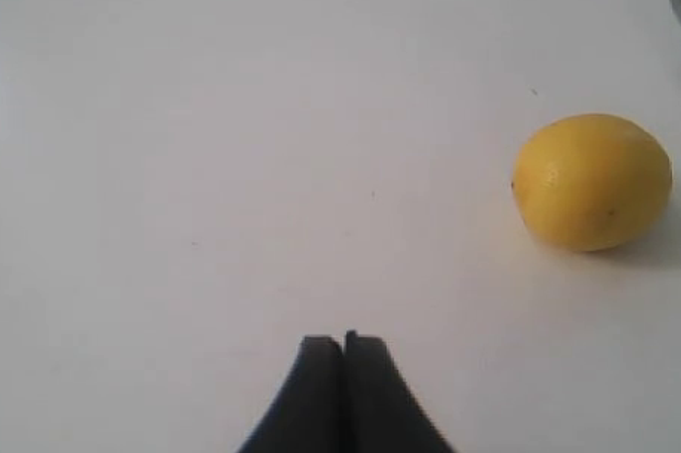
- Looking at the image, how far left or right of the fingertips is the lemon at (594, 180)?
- For the lemon at (594, 180): 96mm right.
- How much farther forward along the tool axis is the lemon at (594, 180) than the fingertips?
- 157mm more.
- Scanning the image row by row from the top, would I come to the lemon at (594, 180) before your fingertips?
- Yes.
